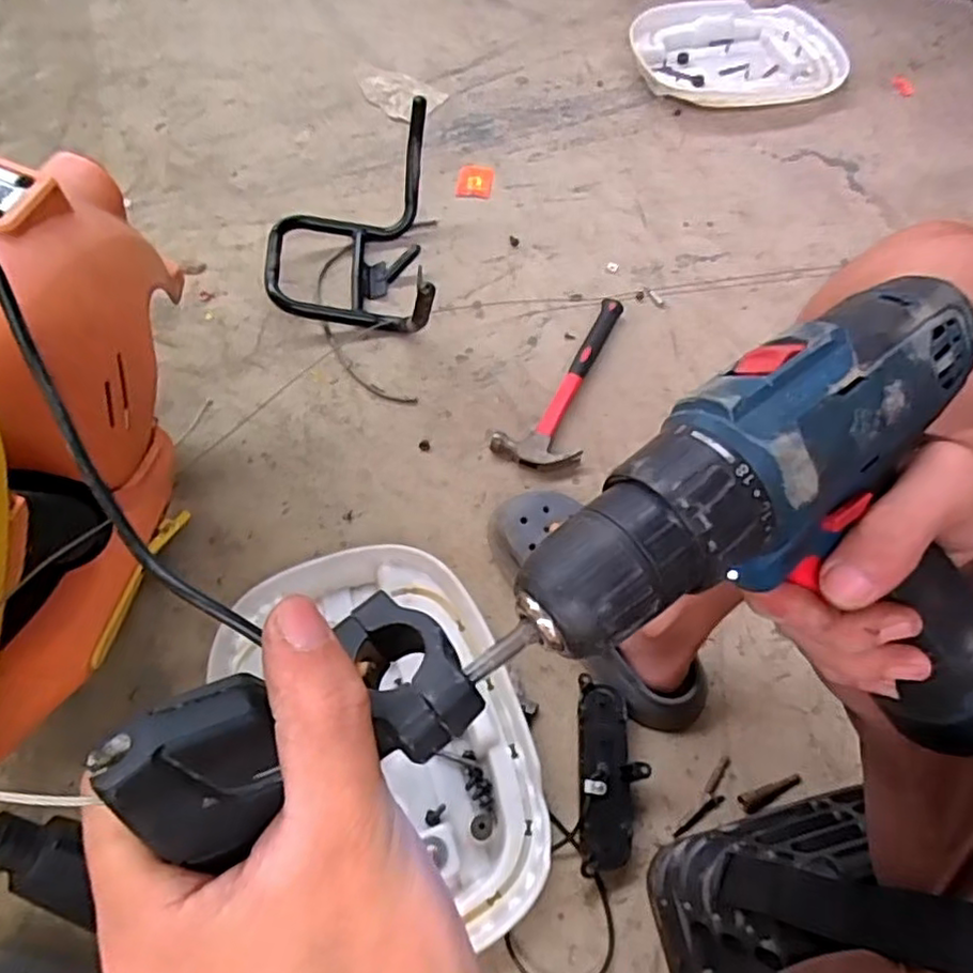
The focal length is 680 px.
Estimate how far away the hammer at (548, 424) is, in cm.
83.8
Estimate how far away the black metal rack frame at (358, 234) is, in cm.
86.0
